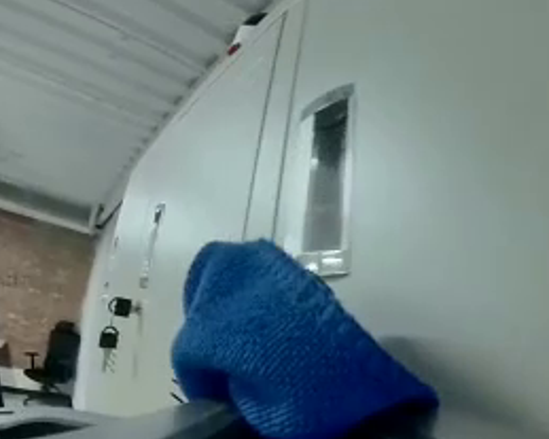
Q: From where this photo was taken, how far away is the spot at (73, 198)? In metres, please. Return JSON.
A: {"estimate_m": 4.443}
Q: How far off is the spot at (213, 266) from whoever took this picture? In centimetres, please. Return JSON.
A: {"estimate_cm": 10.7}
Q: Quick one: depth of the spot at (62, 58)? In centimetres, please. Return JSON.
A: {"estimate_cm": 178.1}
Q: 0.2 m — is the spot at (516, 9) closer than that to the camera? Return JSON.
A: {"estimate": true}
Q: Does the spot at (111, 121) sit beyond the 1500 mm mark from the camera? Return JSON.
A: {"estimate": true}
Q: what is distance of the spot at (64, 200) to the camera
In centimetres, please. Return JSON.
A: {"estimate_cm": 454.1}
